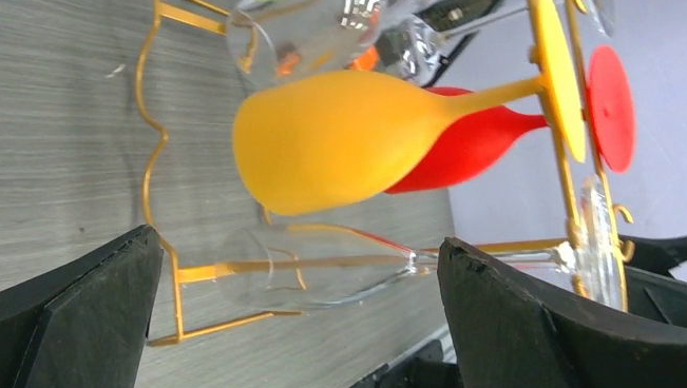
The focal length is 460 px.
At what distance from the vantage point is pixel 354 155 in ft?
0.770

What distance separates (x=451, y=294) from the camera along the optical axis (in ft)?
0.441

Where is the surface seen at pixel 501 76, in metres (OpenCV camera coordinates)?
(0.304, -0.228, 0.896)

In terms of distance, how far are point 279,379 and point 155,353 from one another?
0.157 meters

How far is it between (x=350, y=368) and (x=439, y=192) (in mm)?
420

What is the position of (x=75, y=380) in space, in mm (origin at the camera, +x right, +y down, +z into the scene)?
(-53, 37, 87)

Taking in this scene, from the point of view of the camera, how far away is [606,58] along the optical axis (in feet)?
0.905

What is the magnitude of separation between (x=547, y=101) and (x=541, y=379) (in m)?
0.135

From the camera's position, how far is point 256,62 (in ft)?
0.911

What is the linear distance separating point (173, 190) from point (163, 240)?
0.062 m

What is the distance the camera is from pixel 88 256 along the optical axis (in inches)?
4.19

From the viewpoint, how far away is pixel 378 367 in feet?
2.132

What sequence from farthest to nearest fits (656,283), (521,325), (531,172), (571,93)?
(531,172)
(656,283)
(571,93)
(521,325)

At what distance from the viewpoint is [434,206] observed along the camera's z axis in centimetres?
87.0

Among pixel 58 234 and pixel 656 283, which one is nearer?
pixel 58 234

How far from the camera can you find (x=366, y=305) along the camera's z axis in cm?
64.6

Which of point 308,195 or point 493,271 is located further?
point 308,195

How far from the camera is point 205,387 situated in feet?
1.373

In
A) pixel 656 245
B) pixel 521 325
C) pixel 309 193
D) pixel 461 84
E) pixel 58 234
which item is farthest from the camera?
pixel 461 84

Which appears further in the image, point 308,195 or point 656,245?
point 656,245

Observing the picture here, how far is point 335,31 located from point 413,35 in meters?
0.133

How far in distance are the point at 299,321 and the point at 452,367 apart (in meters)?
0.274

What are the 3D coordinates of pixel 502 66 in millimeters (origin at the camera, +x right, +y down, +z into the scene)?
(306, -246, 895)
